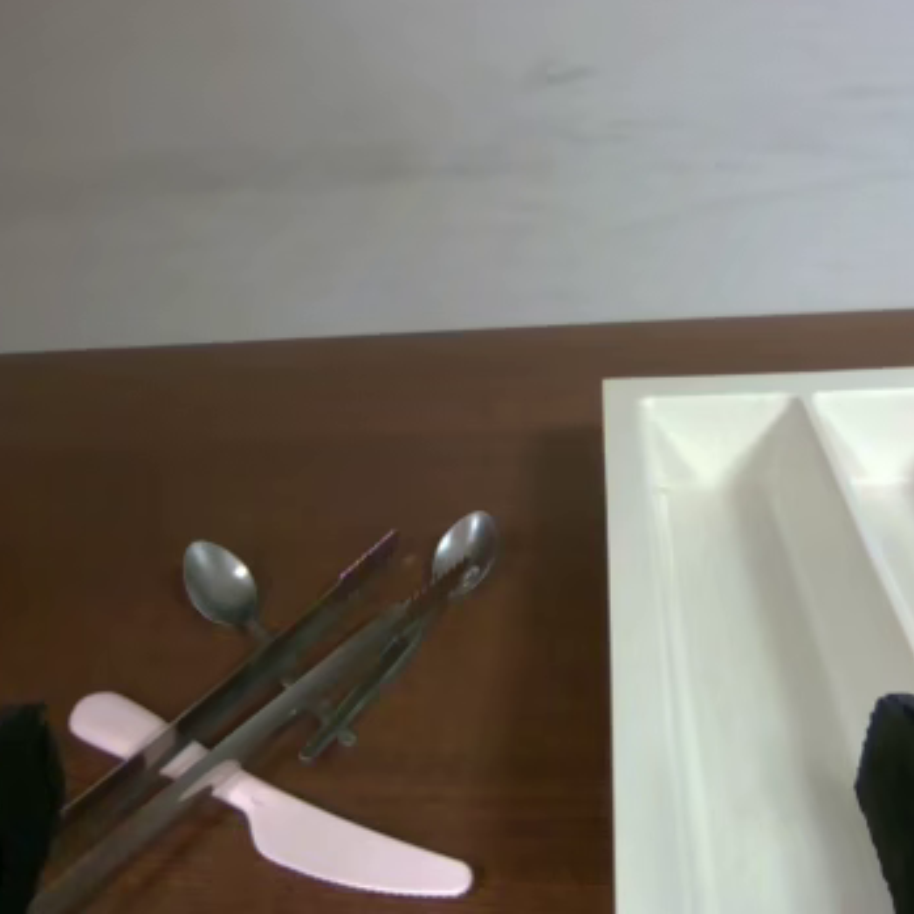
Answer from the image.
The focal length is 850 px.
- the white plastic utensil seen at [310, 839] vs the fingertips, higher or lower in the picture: Lower.
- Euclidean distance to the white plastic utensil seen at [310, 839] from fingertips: 207 mm.
